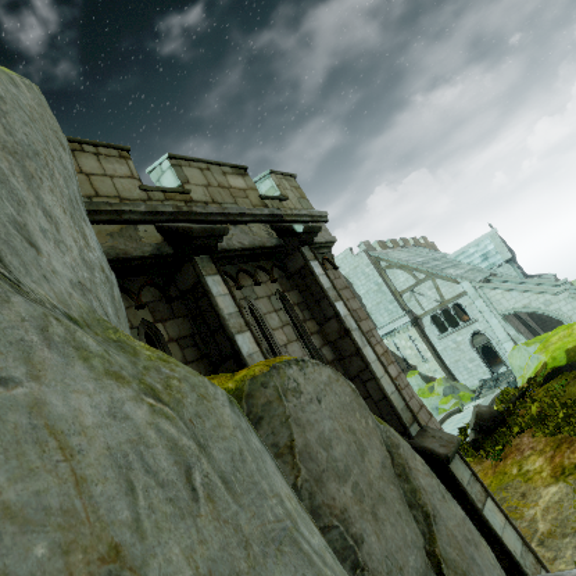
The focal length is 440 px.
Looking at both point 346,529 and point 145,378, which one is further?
point 346,529

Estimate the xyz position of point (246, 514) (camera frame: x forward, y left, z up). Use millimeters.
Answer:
(1843, 180, -889)

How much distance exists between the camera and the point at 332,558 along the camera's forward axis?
94.9 inches

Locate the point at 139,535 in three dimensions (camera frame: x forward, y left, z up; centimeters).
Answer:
(128, 43, -70)

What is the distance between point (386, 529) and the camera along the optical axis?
424 cm

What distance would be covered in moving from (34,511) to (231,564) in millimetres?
756

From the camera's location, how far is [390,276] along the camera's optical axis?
39493 mm

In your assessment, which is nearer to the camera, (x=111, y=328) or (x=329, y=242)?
(x=111, y=328)

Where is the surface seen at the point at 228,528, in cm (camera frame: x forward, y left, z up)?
(165, 23, -85)

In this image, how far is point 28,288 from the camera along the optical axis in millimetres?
1648

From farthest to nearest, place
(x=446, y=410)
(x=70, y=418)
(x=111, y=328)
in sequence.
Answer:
(x=446, y=410) > (x=111, y=328) > (x=70, y=418)

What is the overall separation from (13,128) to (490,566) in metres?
5.83

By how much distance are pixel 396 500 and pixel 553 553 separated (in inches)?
390

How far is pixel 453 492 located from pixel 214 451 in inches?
276

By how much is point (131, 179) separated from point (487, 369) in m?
35.7

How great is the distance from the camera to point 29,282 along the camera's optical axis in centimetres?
168

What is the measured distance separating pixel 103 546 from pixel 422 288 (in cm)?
3880

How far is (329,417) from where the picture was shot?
4464 mm

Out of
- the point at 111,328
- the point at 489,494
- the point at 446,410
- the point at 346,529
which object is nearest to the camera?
the point at 111,328

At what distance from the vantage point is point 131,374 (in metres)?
1.79

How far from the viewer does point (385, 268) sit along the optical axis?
39.6 metres

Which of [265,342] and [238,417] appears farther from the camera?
[265,342]

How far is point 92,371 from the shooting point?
5.10ft
